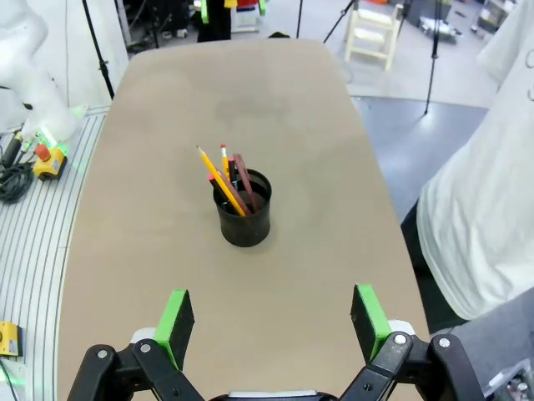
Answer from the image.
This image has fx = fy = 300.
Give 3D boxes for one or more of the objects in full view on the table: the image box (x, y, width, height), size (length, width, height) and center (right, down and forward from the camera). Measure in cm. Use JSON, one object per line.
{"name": "black pencil cup", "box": [213, 169, 59, 78], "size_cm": [9.0, 7.7, 9.7], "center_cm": [-3.0, 2.2, 45.8]}

